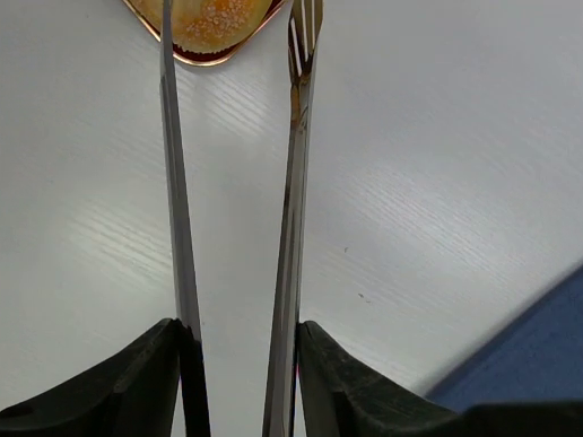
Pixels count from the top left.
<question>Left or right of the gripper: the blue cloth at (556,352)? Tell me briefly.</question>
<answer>The answer is right.</answer>
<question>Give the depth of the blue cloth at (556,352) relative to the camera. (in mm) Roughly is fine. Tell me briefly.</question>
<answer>354 mm from the camera.</answer>
